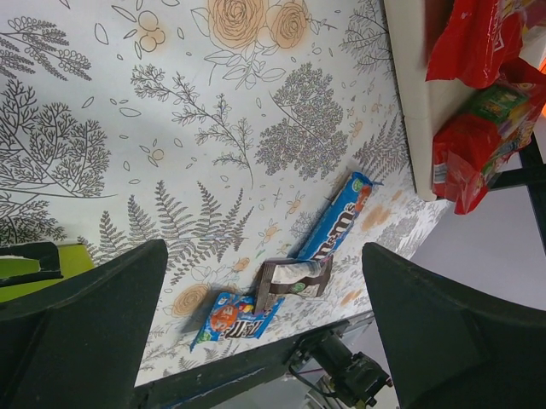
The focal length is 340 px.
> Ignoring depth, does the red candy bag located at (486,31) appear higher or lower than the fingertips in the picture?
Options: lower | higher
higher
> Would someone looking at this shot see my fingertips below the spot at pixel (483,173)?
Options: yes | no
yes
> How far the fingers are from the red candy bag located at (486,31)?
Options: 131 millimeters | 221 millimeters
221 millimeters
